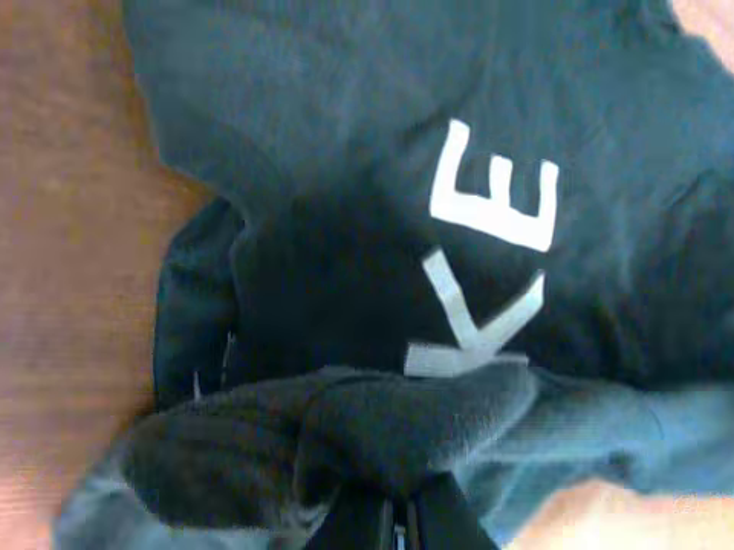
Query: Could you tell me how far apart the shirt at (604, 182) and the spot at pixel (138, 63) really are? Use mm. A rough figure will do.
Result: approximately 266 millimetres
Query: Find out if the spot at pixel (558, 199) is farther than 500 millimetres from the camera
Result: no
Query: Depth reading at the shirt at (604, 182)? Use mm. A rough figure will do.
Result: approximately 308 millimetres
